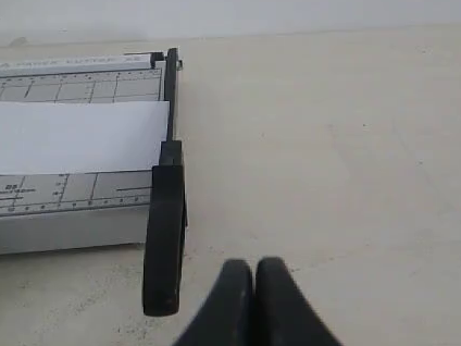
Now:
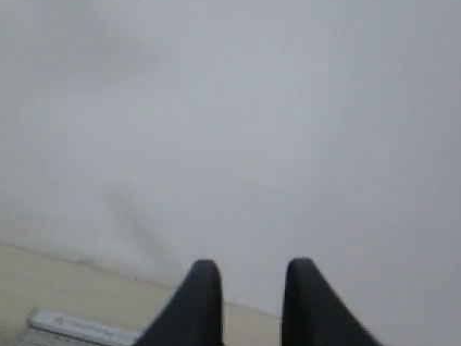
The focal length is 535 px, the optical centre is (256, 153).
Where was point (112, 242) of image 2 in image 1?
[37, 12]
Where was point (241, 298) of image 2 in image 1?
[186, 30]
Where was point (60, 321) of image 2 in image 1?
[6, 65]
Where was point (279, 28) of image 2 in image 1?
out of view
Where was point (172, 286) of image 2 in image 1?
[115, 40]
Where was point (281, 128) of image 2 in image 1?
out of view
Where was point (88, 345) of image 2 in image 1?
[42, 77]
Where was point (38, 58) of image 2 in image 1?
out of view
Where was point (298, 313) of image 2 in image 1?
on the gripper
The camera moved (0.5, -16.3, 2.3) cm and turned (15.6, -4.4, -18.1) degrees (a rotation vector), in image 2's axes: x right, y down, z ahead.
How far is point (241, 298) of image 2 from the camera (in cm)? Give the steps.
Match in image 1: (186, 30)
Lens distortion: small
Corrected for the turn = (186, 30) rotated by (-15.6, 4.4, 18.1) degrees = (246, 167)
Shift in y = 167 - 298 = -131 px
Pixels from centre = 167 - 153 = 14 px
Depth = (focal length × move down - pixels from centre × move ahead) / shift = (535 × (-16.3) - 14 × 2.3) / (-131) = (-8720.5 - 32.2) / (-131) = -8752.7 / (-131) = 66.8 cm
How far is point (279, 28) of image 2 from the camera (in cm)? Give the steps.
Match in image 1: out of view, so can't triangulate
Depth ≈ 52.3 cm
